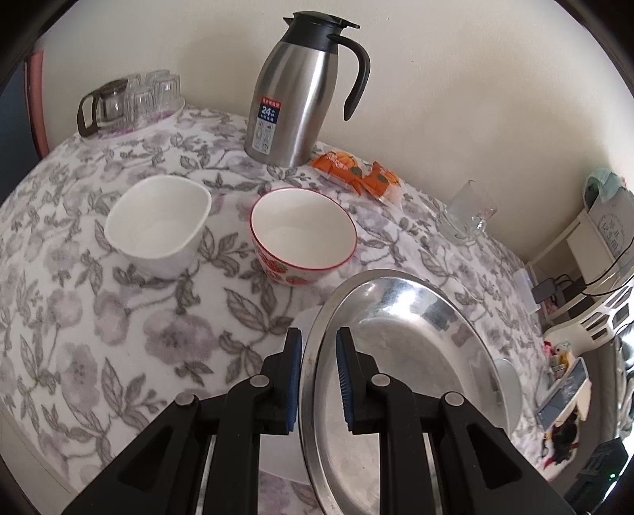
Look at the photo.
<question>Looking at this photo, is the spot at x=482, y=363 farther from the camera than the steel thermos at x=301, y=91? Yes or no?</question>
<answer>no</answer>
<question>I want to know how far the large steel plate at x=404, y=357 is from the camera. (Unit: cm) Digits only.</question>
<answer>17.5</answer>
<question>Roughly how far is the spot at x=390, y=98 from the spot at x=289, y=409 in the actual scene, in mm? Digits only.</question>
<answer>532</answer>
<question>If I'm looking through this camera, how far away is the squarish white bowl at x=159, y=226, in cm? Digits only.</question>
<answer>25.5</answer>
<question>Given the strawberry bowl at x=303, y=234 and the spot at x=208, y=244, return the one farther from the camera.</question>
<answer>strawberry bowl at x=303, y=234</answer>
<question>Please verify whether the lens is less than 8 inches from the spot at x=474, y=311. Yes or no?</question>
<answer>no</answer>
